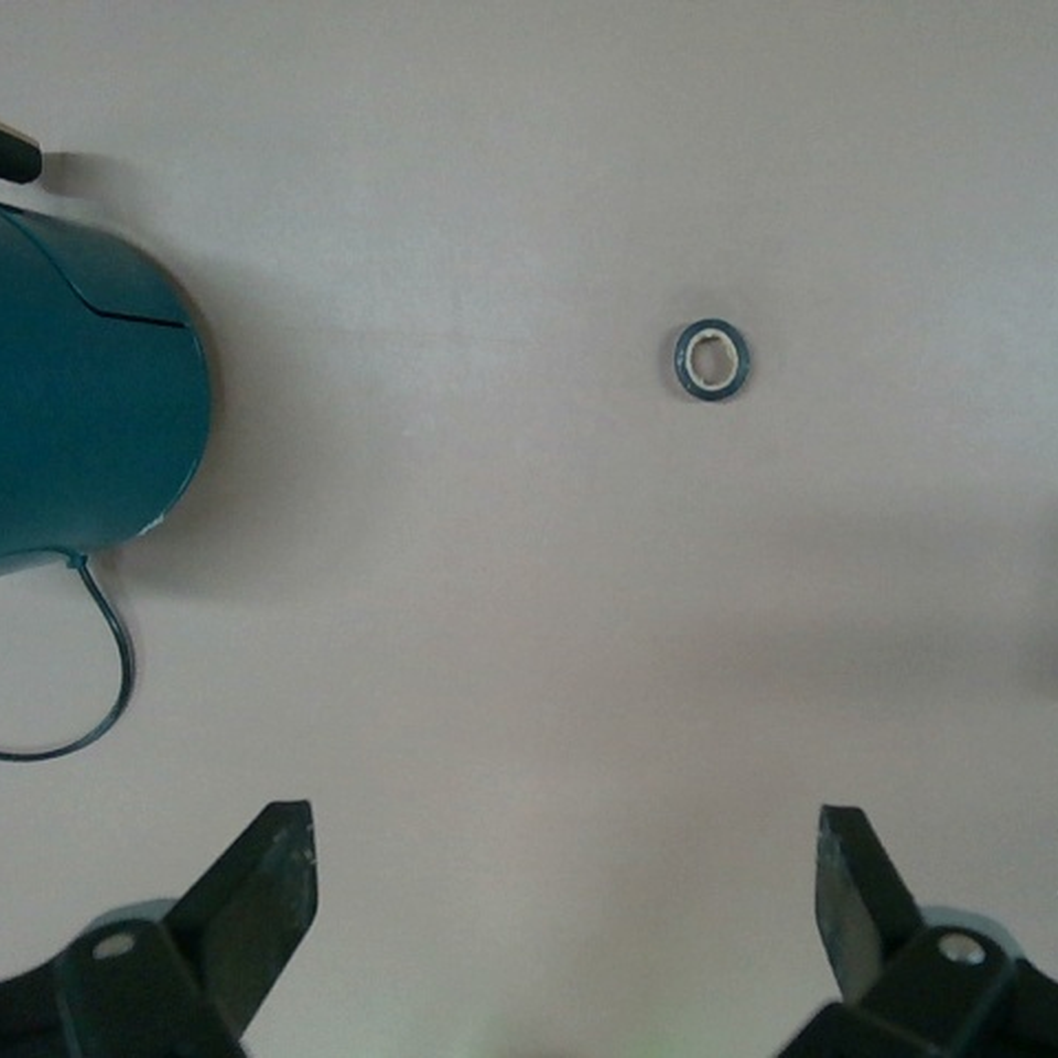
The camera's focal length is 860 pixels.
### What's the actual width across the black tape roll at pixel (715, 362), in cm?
About 5.3 centimeters

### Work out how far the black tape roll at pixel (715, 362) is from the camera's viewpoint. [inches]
About 23.5 inches

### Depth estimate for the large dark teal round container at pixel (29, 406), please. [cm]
About 42.0 centimeters

